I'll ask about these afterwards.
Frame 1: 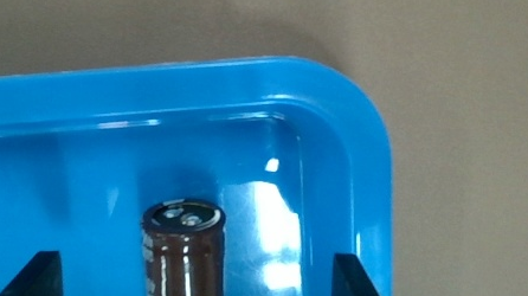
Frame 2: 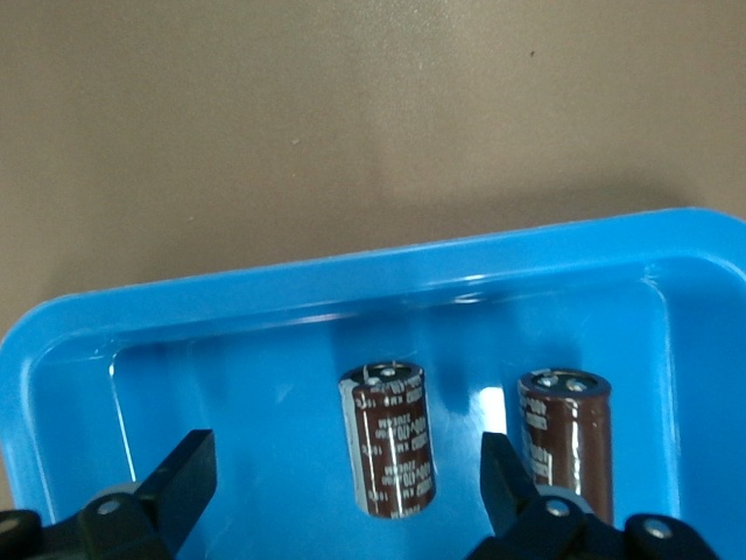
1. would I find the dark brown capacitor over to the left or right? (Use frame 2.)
right
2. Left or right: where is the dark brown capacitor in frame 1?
left
